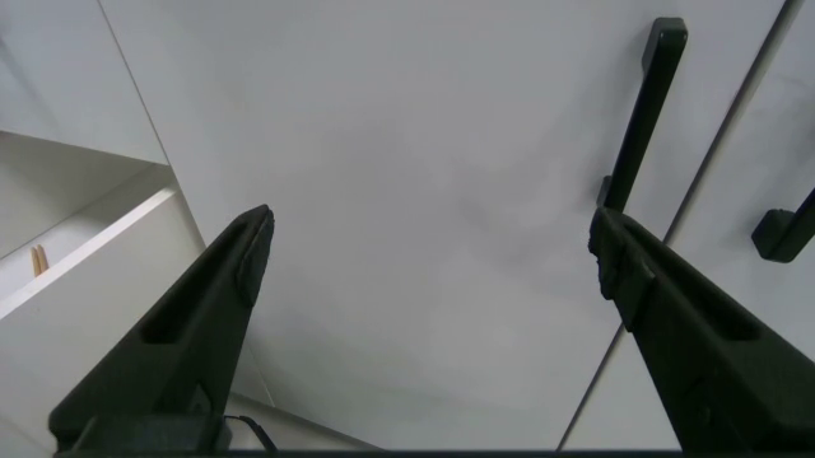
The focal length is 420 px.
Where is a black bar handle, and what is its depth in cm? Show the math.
Position in the image: (785, 229)
Opposite edges: (780, 209), (800, 250)
Size in pixels = √((800 − 780)² + (250 − 209)²) = 46 px
Actual size ≈ 2.3 cm
Distance from the camera = focal length × actual size / size in pixels = 420 × 2.3 / 46 = 21.0 cm
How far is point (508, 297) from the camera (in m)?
0.319
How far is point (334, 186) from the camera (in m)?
0.307
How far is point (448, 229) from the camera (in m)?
0.297
